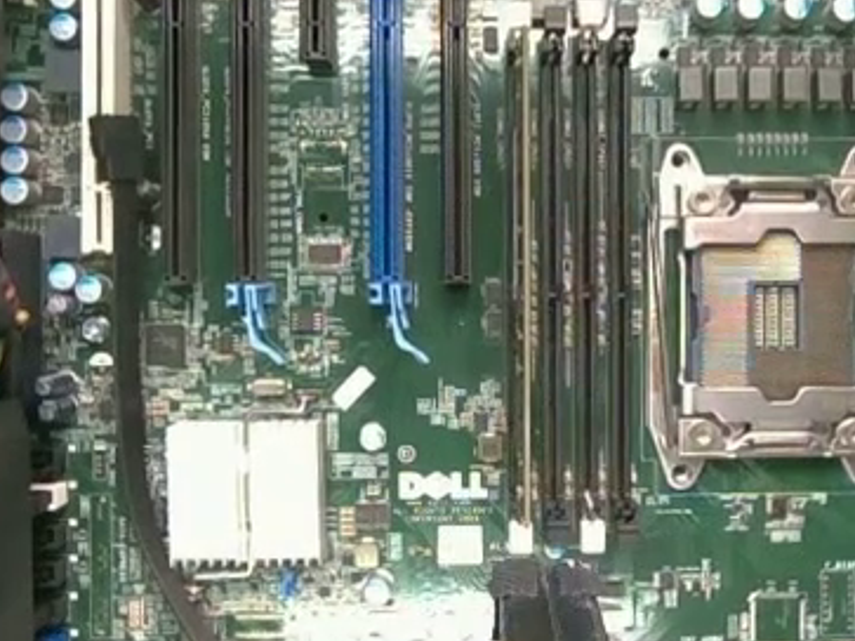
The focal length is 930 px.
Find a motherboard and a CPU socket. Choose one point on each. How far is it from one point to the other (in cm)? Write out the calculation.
Motherboard: pixel (542, 262), depth ~ 27.8 cm
CPU socket: pixel (771, 316), depth ~ 27.9 cm
Difference in the image plane ~ 7.1 cm
Depth difference = 27.9 - 27.8 = 0.1 cm
Straight-line distance = sqrt(difference in the image plane**2 + depth difference**2) = sqrt(7.1**2 + 0.1**2) = 7.1 cm
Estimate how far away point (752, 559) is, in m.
0.282
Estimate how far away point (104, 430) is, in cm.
27.8
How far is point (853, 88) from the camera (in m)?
0.276
